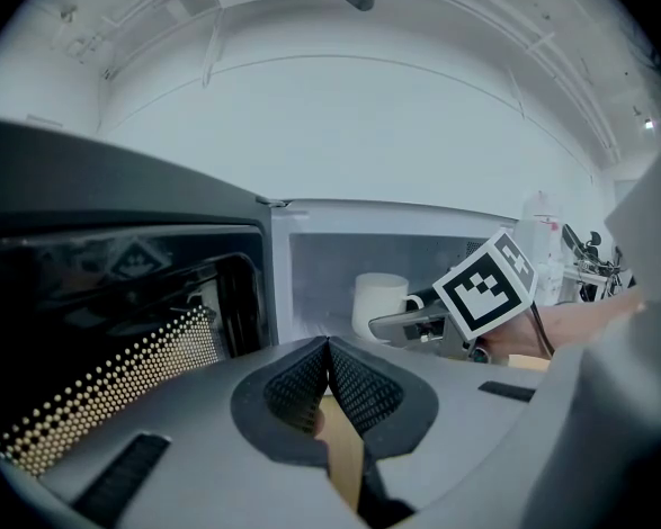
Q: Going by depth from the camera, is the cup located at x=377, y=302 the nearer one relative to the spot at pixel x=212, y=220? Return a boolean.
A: False
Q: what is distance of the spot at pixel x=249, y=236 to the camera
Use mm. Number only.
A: 98
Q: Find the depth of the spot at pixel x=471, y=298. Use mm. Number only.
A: 120
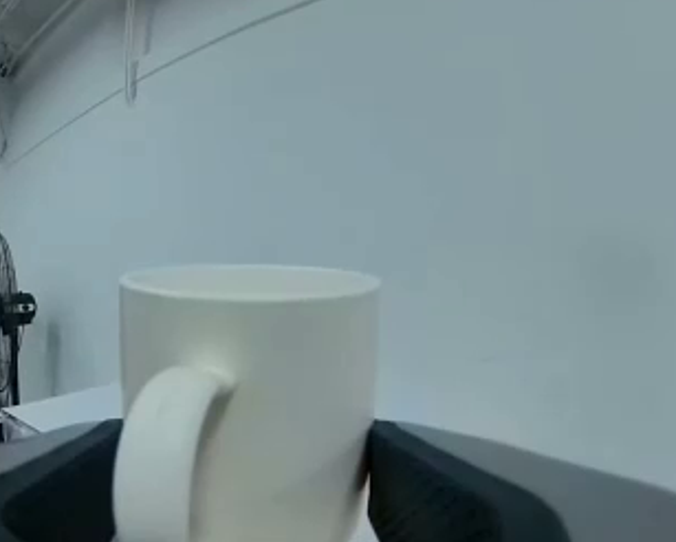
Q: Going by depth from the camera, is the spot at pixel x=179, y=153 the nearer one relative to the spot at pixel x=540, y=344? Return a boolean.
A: False
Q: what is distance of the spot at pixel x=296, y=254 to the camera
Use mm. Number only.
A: 924
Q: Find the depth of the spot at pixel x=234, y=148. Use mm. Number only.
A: 1005
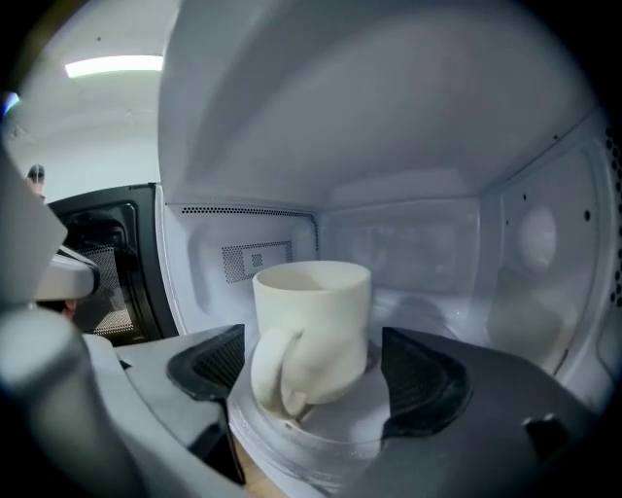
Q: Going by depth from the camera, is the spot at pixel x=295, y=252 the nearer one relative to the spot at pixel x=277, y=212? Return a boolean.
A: False
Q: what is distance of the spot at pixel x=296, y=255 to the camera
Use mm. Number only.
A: 289
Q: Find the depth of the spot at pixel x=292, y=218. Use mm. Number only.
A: 270
